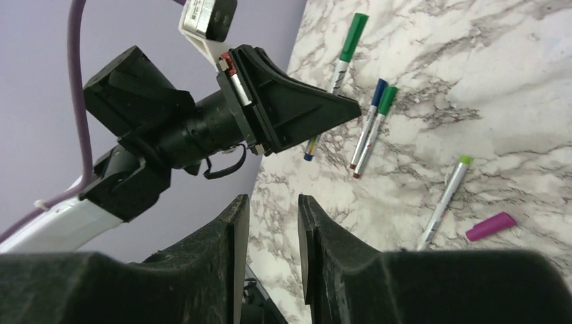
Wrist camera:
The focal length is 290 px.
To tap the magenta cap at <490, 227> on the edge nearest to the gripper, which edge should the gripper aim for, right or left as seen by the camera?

left

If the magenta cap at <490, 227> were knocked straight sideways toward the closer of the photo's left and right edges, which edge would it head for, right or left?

right

